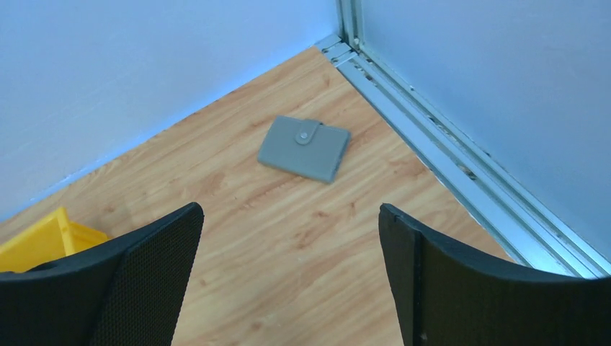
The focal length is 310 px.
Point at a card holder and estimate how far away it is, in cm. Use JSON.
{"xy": [304, 145], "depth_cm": 40.2}
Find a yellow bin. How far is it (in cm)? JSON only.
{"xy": [56, 238], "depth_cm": 37.4}
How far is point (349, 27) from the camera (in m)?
0.52
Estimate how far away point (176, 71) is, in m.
0.45
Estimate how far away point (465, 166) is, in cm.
37.8
